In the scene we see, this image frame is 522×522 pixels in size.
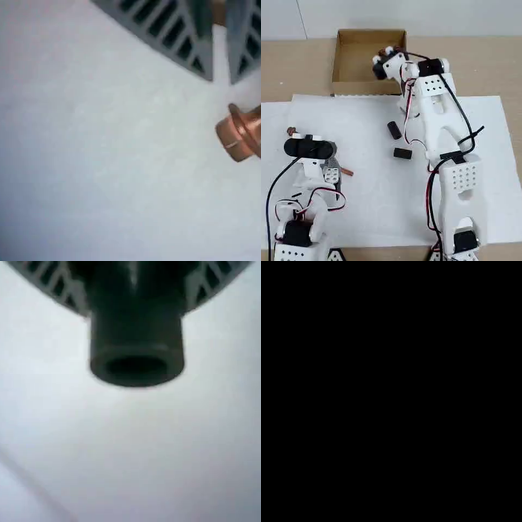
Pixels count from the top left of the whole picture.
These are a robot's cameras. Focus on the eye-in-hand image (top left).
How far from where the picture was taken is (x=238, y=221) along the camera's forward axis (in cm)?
15.7

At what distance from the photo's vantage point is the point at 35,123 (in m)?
0.20

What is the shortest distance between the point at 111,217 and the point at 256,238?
3.68 inches

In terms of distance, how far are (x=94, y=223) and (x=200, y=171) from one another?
0.08 m

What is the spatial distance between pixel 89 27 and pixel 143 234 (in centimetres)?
18.7

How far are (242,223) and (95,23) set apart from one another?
0.687 feet

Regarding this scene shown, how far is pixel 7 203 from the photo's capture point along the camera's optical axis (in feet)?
0.56

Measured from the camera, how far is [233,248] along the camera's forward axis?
0.15 m

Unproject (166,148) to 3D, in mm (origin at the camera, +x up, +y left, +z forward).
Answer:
(-13, -27, 181)

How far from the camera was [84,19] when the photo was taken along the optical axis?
0.24 m

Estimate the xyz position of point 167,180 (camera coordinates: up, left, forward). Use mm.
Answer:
(-35, -26, 171)

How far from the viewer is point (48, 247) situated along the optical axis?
15.8 cm

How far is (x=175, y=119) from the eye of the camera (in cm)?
19.1

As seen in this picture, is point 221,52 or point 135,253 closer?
point 135,253

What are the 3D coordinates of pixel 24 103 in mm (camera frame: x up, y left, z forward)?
(22, 85, 204)

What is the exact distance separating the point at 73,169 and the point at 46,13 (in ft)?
0.53

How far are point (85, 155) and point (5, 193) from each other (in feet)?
0.19

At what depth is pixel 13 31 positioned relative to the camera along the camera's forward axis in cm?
23.8

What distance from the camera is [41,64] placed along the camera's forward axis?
8.67 inches

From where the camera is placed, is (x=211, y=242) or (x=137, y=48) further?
(x=137, y=48)
